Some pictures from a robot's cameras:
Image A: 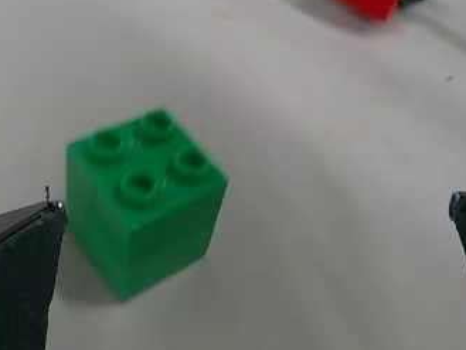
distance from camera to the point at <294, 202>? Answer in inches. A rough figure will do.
Approx. 7 inches.

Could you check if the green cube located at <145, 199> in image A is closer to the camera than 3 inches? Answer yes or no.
No.

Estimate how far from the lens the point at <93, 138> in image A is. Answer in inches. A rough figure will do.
Approx. 5 inches.

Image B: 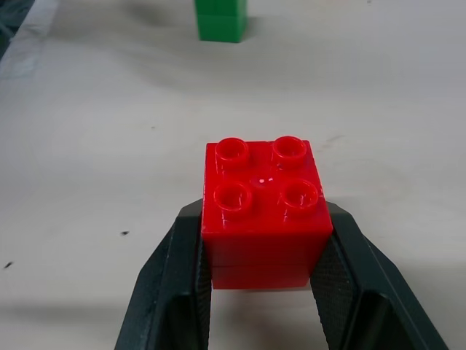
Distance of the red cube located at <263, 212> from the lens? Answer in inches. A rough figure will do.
Approx. 3 inches.

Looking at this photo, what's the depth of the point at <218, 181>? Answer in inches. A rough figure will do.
Approx. 3 inches.

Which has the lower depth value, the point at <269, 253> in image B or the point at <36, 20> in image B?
The point at <269, 253> in image B.

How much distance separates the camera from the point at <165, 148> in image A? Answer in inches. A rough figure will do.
Approx. 6 inches.

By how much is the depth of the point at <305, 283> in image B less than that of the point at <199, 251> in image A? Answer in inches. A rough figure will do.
3 inches.

